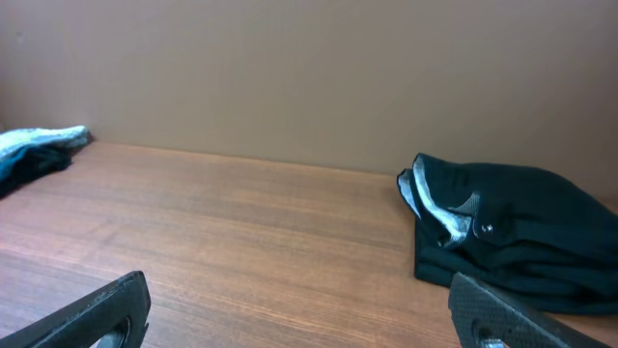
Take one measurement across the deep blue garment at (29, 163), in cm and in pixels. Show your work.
Real span ≈ 5.9 cm
Edge pixels: (22, 148), (36, 178)
Span in the image = sqrt((36 - 22)^2 + (178 - 148)^2) = 33 px
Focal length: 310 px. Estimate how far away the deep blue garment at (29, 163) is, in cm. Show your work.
Depth = focal length * real span / span in the image = 310 * 5.9 / 33 = 55.4 cm
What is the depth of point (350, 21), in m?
0.510
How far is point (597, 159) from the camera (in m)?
0.510
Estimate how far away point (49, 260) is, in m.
0.383
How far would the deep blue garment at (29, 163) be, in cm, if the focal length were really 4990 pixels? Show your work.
Depth = focal length * real span / span in the image = 4990 * 5.9 / 33 = 892.2 cm
